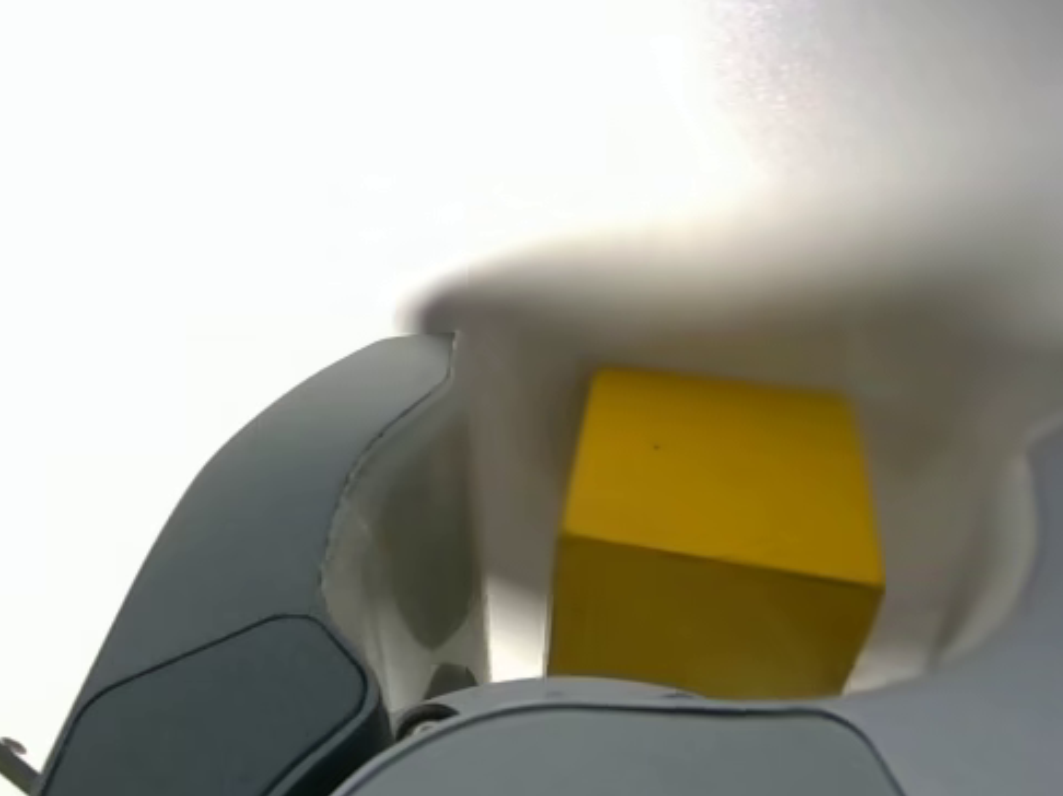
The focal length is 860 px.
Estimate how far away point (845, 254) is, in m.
0.12
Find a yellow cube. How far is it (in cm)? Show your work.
Location: (716, 574)
Endpoints: (565, 520), (878, 558)
Size in pixels = √((878 − 565)² + (558 − 520)²) = 315 px
Actual size ≈ 3.9 cm
Distance from the camera = focal length × actual size / size in pixels = 860 × 3.9 / 315 = 10.6 cm
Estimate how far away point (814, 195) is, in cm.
11.6
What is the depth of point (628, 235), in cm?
12.6
